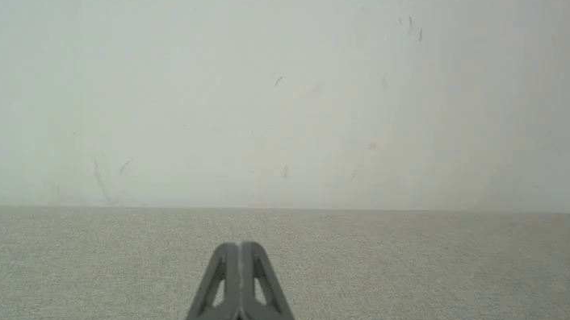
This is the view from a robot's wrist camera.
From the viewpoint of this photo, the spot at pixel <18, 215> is 0.387 meters away.
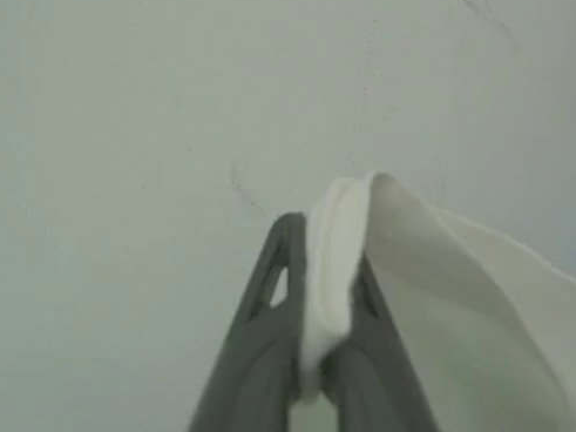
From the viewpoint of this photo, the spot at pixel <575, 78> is 0.293 meters away.
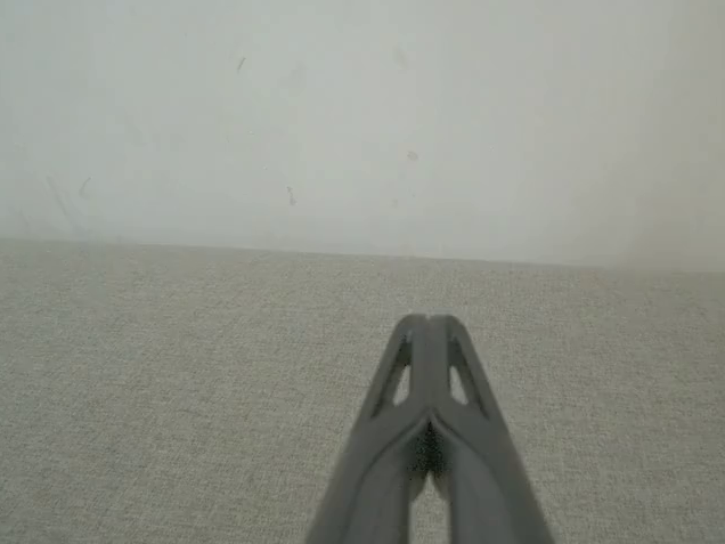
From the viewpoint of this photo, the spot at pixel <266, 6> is 0.488 meters away.
